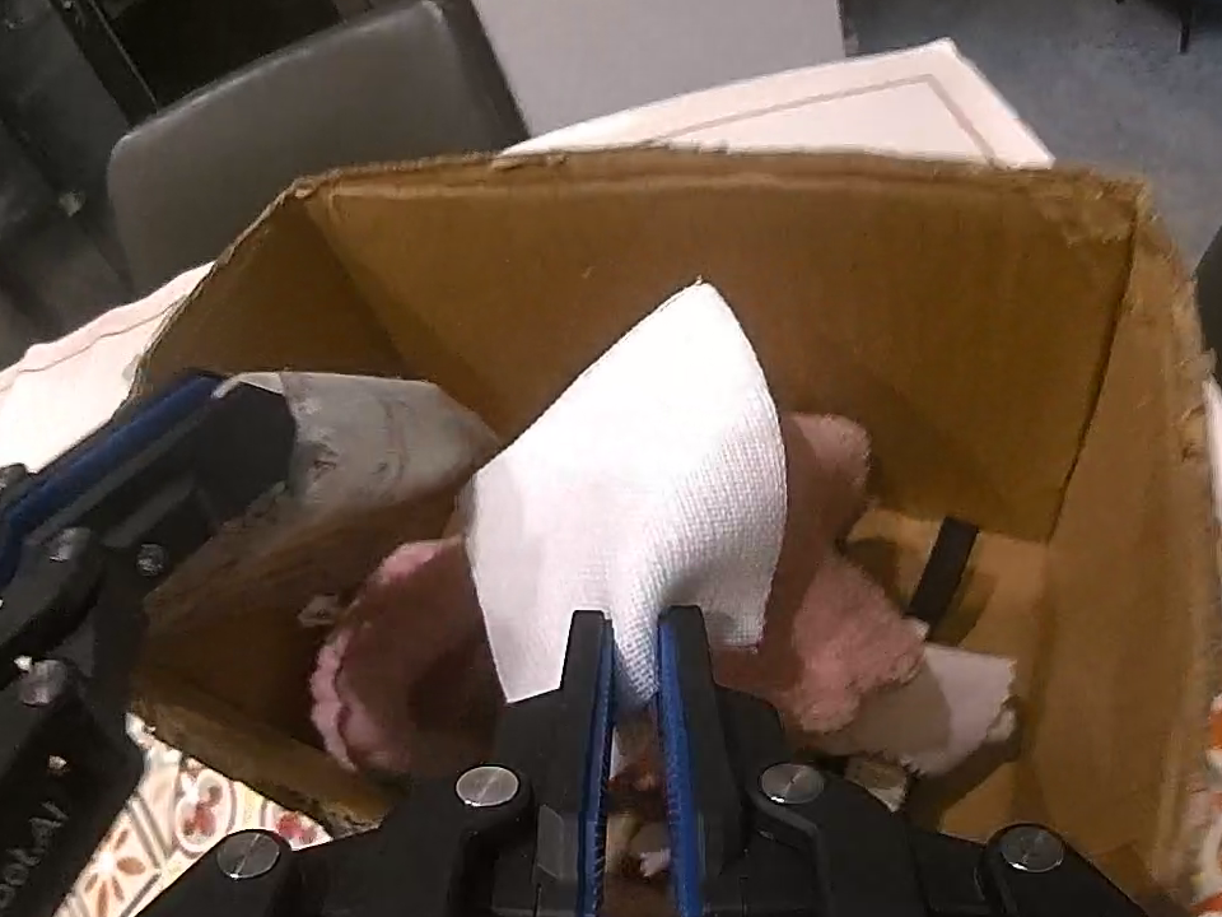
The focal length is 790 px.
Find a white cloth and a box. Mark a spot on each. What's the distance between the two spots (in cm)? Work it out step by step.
White cloth: pixel (637, 499), depth ≈ 12.9 cm
Box: pixel (1004, 326), depth ≈ 16.0 cm
Difference across the image ≈ 8.9 cm
Depth difference = 16.0 - 12.9 = 3.1 cm
Total distance = sqrt(difference across the image^2 + depth difference^2) = sqrt(8.9^2 + 3.1^2) = 9.4 cm
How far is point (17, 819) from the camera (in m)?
0.057
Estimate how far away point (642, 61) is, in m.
1.232
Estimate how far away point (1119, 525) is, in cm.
13.0
